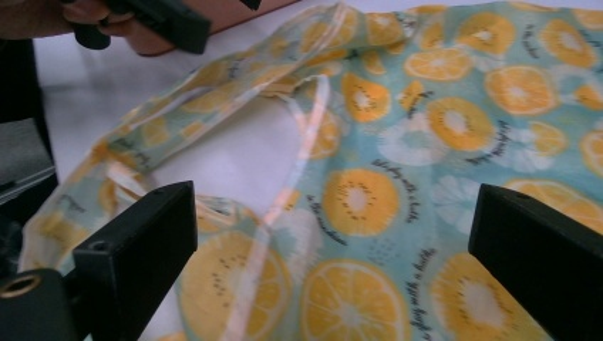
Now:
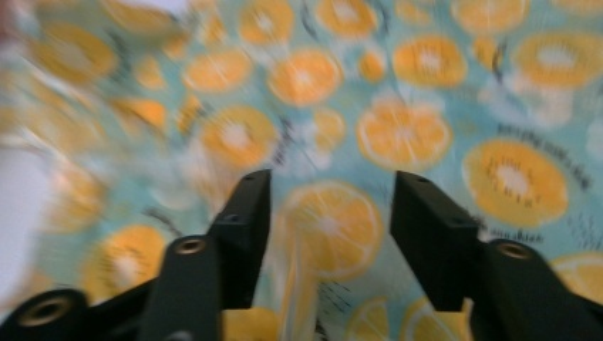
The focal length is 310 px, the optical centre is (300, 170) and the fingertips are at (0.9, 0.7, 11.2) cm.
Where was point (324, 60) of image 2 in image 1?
[542, 80]
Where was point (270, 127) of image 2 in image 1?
[488, 123]
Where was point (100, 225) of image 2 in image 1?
[338, 160]
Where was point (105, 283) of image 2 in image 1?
[341, 202]
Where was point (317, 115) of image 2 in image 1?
[533, 125]
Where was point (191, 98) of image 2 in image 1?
[414, 83]
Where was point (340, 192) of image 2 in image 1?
[562, 191]
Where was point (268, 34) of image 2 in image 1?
[488, 46]
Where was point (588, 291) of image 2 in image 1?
out of view
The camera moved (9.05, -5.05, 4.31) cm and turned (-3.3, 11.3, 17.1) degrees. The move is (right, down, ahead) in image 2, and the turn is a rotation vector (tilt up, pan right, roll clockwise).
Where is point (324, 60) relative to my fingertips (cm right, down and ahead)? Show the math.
Same point in image 1: (542, 80)
Lens distortion: small
Corrected for the turn = (542, 80) rotated by (3.3, -11.3, -17.1) degrees = (426, 19)
Shift in x = 426 - 324 = 102 px
Pixels from centre = 426 - 300 = 126 px
Depth = (focal length * move right - pixels from centre * move ahead) / shift = (310 * 9.05 - 126 * 4.31) / 102 = (2805.5 - 543.06) / 102 = 2262.44 / 102 = 22.2 cm
Right of the camera = (x - centre x) * depth / focal length = (324 - 300) * 22.2 / 310 = 1.7 cm
Down from the camera = (y - centre y) * depth / focal length = (60 - 170) * 22.2 / 310 = -7.9 cm
From the fingertips = (right, down, depth) - fingertips = (1.7, -7.9, 22.2) - (0.9, 0.7, 11.2) = (0.8, -8.6, 11.0) cm
Between the fingers? no
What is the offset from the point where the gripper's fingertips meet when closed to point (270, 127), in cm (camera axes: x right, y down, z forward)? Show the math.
Same point in image 1: (488, 123)
Lens distortion: small
Corrected for the turn = (488, 123) rotated by (3.3, -11.3, -17.1) degrees = (393, 69)
Shift in x = 393 - 270 = 123 px
Pixels from centre = 393 - 300 = 93 px
Depth = (focal length * move right - pixels from centre * move ahead) / shift = (310 * 9.05 - 93 * 4.31) / 123 = (2805.5 - 400.83) / 123 = 2404.67 / 123 = 19.6 cm
Right of the camera = (x - centre x) * depth / focal length = (270 - 300) * 19.6 / 310 = -1.9 cm
Down from the camera = (y - centre y) * depth / focal length = (127 - 170) * 19.6 / 310 = -2.7 cm
From the fingertips = (right, down, depth) - fingertips = (-1.9, -2.7, 19.6) - (0.9, 0.7, 11.2) = (-2.8, -3.4, 8.4) cm
Between the fingers? no
